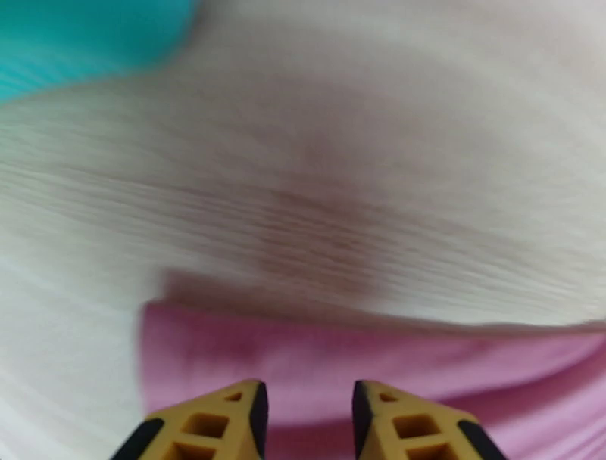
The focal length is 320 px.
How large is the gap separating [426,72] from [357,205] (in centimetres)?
5.8

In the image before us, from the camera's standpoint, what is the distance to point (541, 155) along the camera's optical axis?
10.5 cm

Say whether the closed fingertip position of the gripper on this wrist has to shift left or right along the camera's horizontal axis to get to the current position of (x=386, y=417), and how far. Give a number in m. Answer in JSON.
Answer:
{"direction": "right", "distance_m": 0.017}

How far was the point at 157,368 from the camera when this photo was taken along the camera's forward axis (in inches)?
4.65

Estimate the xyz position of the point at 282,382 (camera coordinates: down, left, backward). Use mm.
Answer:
(58, 9, -119)

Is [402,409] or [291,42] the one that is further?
[291,42]

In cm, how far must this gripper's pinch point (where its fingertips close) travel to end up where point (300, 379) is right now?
3.0

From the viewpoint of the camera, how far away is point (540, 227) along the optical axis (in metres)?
0.110

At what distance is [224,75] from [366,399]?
114mm

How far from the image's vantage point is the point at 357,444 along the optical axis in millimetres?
78

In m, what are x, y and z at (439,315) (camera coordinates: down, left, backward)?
(0.031, -0.052, -0.115)

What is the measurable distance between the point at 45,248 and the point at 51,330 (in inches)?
1.75

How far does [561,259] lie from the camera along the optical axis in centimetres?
11.2

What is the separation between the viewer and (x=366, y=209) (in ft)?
0.356

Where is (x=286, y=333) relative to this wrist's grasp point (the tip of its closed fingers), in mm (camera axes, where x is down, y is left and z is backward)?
(-13, 10, -25)

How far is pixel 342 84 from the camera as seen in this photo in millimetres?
102

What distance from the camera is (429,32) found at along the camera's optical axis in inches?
3.85

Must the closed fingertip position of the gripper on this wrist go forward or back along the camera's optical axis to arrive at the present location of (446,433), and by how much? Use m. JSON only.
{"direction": "back", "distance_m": 0.034}

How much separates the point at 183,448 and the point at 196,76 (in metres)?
0.117

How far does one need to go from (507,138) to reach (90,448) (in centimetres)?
28.8

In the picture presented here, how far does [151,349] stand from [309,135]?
0.107m

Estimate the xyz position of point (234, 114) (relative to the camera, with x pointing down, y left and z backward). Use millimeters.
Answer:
(-43, 25, -103)

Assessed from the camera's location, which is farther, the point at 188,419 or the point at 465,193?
the point at 465,193

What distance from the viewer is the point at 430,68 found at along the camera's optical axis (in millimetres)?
100
